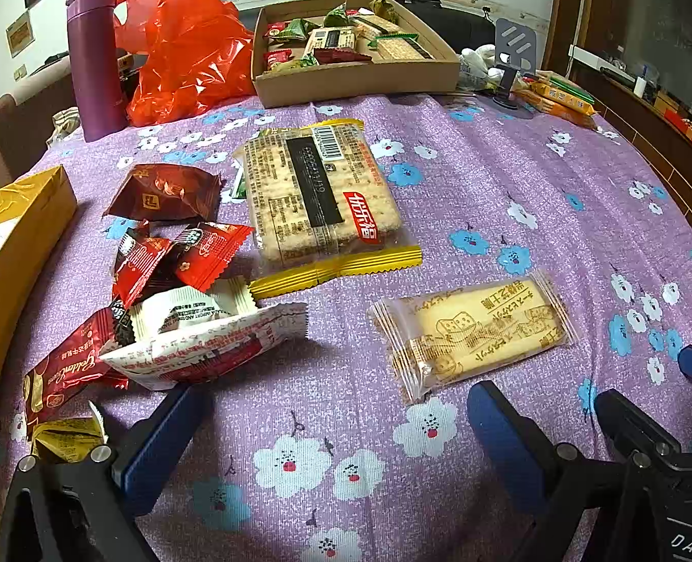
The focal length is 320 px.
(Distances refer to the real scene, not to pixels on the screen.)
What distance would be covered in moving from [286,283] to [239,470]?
8.0 cm

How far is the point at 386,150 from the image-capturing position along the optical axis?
0.704 feet

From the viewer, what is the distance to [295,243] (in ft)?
0.435

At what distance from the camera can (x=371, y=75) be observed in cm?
24.7

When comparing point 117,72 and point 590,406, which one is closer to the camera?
point 590,406

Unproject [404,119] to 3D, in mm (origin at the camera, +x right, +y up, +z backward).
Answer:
(52, 141, -248)

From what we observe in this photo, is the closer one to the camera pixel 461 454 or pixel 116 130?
pixel 461 454

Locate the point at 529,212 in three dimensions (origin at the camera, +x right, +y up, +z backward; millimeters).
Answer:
(121, 46, -178)

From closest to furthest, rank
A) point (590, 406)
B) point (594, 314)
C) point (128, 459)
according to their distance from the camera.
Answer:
point (128, 459) < point (590, 406) < point (594, 314)

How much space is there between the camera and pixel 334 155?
156 millimetres

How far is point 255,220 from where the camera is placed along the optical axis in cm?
13.6

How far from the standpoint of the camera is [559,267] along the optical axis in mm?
152

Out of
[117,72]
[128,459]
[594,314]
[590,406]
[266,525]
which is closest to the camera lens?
[128,459]

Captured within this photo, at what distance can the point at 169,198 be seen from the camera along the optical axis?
5.98 inches

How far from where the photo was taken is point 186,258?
0.125 meters

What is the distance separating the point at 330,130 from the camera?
0.537ft

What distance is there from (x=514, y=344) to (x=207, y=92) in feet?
1.163

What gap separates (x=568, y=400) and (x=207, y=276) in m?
0.165

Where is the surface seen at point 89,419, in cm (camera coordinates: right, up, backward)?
(-11.2, -5.9, -9.4)

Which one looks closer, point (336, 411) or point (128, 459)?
point (128, 459)

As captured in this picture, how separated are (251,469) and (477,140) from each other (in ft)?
0.901

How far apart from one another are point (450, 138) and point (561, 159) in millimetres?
127

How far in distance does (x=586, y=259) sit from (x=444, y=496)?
0.159 m
